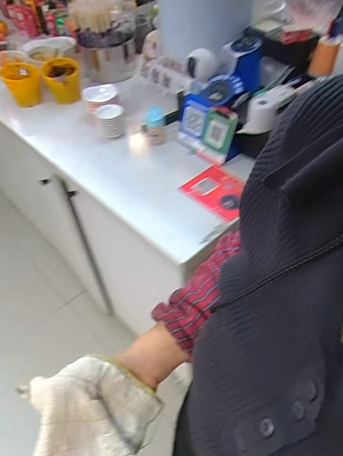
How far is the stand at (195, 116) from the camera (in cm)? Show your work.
Edges: (199, 94), (186, 134)
Physical size ≈ 10.7 cm
Size in pixels = √((199 − 186)² + (134 − 94)²) = 42 px
Focal length ≈ 360 px
Depth = focal length × physical size ÷ size in pixels = 360 × 10.7 ÷ 42 = 91.7 cm
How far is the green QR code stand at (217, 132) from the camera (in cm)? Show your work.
Edges: (226, 107), (209, 160)
Physical size ≈ 13.4 cm
Size in pixels = √((226 − 209)² + (160 − 107)²) = 56 px
Depth = focal length × physical size ÷ size in pixels = 360 × 13.4 ÷ 56 = 86.1 cm
